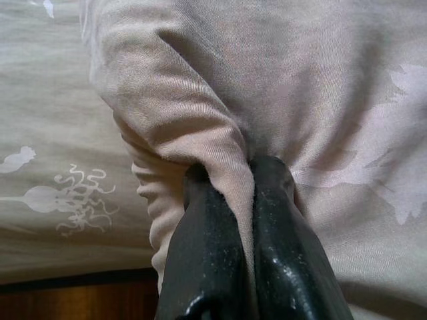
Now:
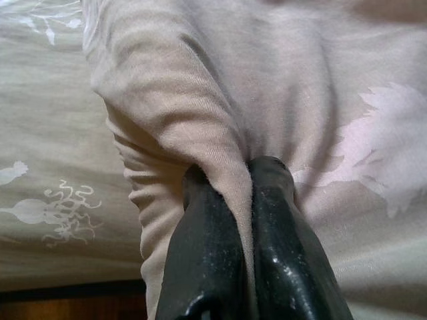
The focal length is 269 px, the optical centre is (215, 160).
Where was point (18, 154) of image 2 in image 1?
[24, 138]
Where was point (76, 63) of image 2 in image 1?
[78, 36]
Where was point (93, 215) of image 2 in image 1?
[107, 200]
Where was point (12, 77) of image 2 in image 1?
[11, 56]
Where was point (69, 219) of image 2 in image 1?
[82, 206]
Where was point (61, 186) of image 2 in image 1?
[71, 171]
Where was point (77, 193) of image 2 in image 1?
[88, 178]
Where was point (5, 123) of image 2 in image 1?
[8, 106]
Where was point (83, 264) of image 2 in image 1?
[102, 253]
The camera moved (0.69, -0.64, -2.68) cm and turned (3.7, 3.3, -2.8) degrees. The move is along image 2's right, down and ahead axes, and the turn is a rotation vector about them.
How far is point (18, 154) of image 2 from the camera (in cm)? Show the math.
Match in image 1: (24, 138)
Lens distortion: small
With the camera's turn undone = (24, 138) rotated by (-3.7, -3.3, 2.8) degrees = (2, 145)
Disparity in x = 2 - 18 = -16 px
Pixels from centre = 2 - 215 = -213 px
Depth = (focal length * move right - pixels from centre * move ahead) / disparity = (269 * 0.69 - (-213) * (-2.68)) / (-16) = (185.61 - 570.84) / (-16) = -385.23 / (-16) = 24.1 cm
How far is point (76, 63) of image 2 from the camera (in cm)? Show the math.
Match in image 1: (78, 36)
Lens distortion: small
With the camera's turn undone = (78, 36) rotated by (-3.7, -3.3, 2.8) degrees = (68, 46)
Disparity in y = 46 - 63 = -17 px
Pixels from centre = 46 - 160 = -114 px
Depth = (focal length * move down - pixels from centre * move ahead) / disparity = (269 * (-0.64) - (-114) * (-2.68)) / (-17) = (-172.16 - 305.52) / (-17) = -477.68 / (-17) = 28.1 cm
